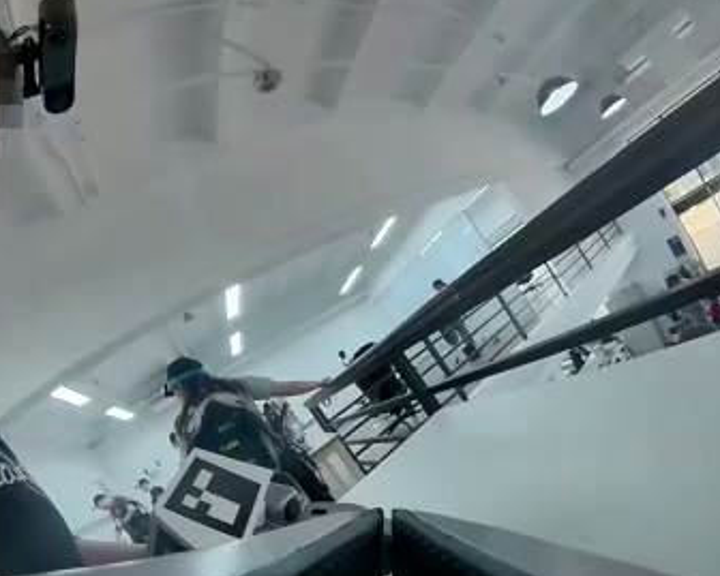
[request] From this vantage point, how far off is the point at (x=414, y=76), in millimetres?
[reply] The depth is 4358 mm.
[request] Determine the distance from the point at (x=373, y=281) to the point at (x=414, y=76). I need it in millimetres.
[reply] It comes to 4127 mm.
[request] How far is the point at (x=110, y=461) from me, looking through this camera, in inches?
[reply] It's about 218.2 in away.
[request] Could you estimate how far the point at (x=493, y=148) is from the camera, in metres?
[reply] Its depth is about 5.375 m.
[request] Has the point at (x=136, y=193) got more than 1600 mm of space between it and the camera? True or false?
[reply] true
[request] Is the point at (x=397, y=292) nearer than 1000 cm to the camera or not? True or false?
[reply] true
